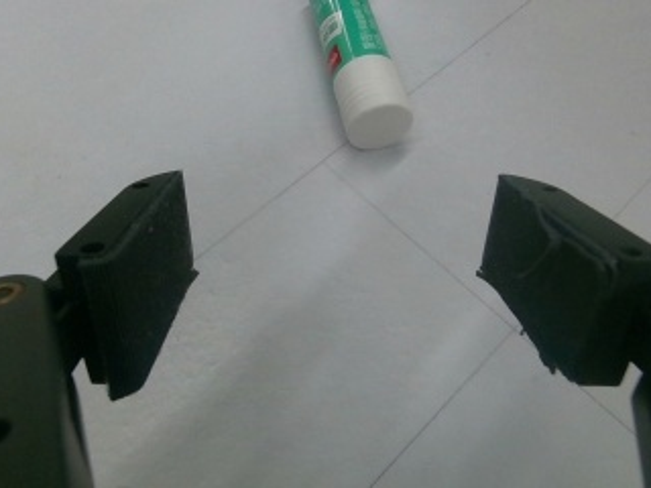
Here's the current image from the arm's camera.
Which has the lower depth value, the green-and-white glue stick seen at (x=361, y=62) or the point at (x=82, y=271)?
The point at (x=82, y=271)
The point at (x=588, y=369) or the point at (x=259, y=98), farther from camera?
The point at (x=259, y=98)
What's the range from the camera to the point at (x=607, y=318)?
7.6 cm
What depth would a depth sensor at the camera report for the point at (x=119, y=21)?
21.5 cm
